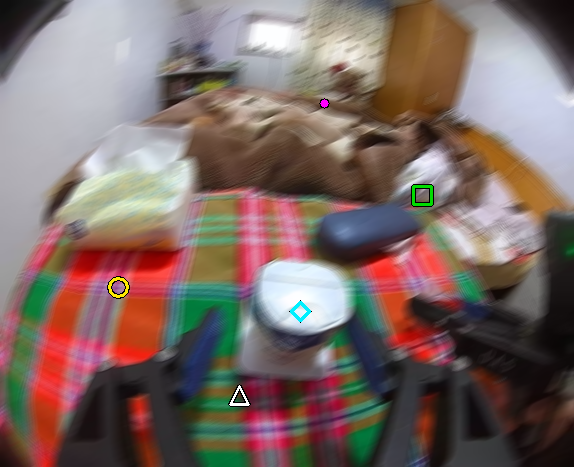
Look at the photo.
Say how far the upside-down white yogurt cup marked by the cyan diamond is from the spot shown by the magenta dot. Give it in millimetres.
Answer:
1366
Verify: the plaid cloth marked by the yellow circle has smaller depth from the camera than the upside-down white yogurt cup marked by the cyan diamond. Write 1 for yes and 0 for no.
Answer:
0
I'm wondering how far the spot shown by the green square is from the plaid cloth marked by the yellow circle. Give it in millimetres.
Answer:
601
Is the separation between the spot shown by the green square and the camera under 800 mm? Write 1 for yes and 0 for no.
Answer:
1
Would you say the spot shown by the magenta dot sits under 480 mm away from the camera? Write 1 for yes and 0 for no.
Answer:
0
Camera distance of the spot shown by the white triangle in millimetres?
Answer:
109
